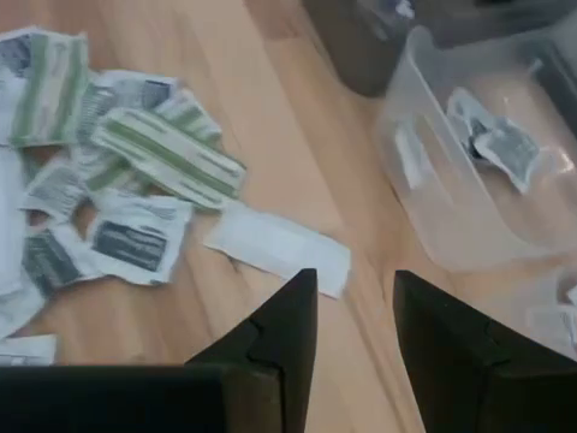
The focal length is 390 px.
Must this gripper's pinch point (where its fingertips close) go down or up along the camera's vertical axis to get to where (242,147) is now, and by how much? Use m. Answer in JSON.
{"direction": "up", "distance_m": 0.064}

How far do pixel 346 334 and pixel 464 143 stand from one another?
161mm

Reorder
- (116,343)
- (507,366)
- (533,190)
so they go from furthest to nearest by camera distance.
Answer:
(533,190) → (116,343) → (507,366)

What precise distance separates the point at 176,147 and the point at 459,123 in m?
0.196

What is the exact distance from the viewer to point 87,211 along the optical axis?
222 millimetres

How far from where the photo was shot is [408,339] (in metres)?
0.090

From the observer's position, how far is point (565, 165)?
0.295 m

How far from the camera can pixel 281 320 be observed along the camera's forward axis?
7.4 cm

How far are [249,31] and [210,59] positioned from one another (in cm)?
4.0

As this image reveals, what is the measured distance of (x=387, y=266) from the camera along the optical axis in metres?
0.242

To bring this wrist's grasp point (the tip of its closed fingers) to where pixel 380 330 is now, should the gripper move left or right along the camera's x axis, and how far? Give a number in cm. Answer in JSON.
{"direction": "right", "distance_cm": 3.6}

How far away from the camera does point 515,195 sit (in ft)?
0.907

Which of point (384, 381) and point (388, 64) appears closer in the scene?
point (384, 381)

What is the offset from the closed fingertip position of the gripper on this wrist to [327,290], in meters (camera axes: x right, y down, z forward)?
(0.004, 0.024, 0.121)

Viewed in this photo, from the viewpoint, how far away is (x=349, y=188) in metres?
0.258

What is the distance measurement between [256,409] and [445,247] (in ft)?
0.730

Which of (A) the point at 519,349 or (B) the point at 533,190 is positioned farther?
(B) the point at 533,190

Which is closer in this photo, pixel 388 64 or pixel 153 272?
pixel 153 272

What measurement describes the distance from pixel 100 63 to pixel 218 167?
0.343ft

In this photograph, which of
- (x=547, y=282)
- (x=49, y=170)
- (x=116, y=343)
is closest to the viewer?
(x=116, y=343)

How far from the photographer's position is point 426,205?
24.2 centimetres

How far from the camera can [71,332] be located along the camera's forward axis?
201mm

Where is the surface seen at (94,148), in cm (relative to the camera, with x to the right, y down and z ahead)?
(-10.7, -3.8, 22.4)

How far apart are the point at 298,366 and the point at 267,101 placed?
0.226 meters

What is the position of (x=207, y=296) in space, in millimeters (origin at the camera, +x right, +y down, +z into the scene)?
(-44, 44, 218)

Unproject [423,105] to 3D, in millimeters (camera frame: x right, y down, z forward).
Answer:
(74, -61, 208)

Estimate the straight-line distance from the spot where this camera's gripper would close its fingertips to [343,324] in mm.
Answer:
126
